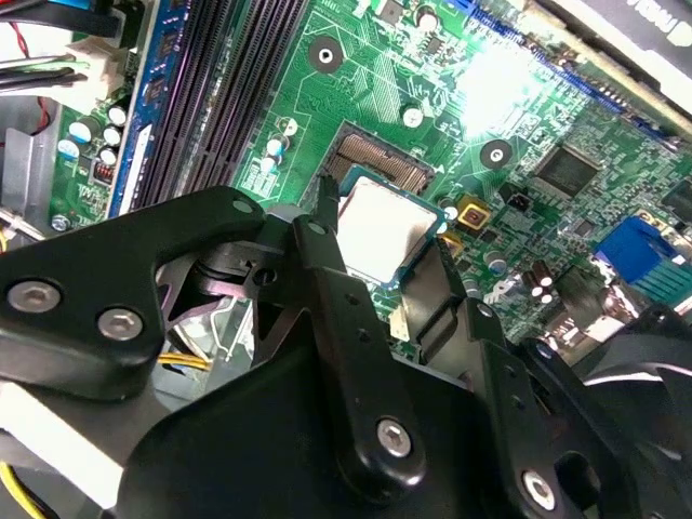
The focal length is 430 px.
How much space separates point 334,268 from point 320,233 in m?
0.017

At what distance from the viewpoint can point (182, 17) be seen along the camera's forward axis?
0.433ft

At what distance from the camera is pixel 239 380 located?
0.069 metres

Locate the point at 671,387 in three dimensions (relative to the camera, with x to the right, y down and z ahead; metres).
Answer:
(0.106, 0.042, 0.137)

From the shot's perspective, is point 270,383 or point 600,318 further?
point 600,318

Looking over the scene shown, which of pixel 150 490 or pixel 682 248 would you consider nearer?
pixel 150 490

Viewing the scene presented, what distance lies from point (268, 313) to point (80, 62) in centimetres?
9.9

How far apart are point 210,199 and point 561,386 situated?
0.098 meters

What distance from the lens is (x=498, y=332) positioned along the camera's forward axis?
4.52 inches

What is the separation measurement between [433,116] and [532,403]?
0.363ft

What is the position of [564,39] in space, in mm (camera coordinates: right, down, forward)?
(41, -41, 80)

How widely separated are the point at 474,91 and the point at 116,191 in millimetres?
132

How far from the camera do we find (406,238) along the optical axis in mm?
151

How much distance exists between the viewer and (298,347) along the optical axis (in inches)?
3.15

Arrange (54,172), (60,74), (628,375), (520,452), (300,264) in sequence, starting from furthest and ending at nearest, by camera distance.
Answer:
(54,172)
(628,375)
(60,74)
(300,264)
(520,452)

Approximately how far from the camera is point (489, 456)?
7.3cm

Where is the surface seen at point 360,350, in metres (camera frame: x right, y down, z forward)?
(0.003, 0.017, 0.075)

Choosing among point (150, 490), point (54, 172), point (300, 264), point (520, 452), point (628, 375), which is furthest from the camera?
point (54, 172)

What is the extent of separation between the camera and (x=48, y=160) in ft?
0.594

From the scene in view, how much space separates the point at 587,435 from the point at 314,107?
133 mm

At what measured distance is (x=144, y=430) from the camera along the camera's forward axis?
61 millimetres

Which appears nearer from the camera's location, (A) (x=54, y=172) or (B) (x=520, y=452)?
(B) (x=520, y=452)

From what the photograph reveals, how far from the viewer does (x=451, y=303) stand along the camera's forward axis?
0.127 meters
